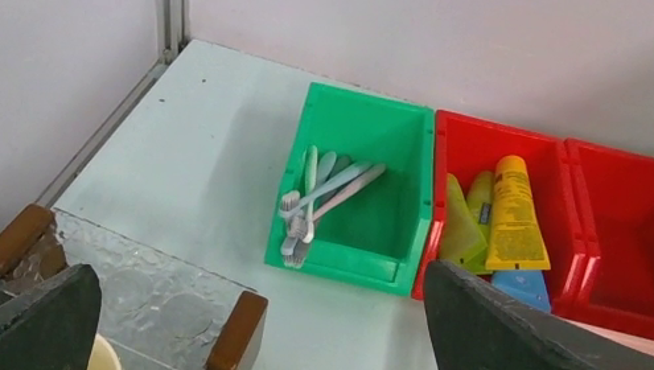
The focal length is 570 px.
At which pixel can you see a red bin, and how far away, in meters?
(461, 153), 0.564 meters

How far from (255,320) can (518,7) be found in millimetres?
432

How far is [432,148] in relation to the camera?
51.3 centimetres

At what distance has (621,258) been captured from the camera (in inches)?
22.22

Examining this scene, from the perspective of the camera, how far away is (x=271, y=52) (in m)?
0.709

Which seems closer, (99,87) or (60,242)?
(60,242)

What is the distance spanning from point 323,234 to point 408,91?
0.844 ft

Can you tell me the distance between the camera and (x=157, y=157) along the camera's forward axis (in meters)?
0.554

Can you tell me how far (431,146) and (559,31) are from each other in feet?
0.697

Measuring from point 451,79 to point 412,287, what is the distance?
30.4 cm

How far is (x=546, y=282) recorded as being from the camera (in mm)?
484

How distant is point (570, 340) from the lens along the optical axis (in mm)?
95

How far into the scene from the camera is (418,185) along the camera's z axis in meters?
0.492

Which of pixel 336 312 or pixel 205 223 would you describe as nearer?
pixel 336 312

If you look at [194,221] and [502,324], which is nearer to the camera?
[502,324]

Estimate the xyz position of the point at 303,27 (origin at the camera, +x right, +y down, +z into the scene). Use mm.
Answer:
(-30, -185, 676)

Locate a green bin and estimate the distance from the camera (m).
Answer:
(362, 186), 0.539 m

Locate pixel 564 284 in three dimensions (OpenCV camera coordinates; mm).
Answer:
(182, 78, 458)

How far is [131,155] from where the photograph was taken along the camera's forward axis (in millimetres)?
549
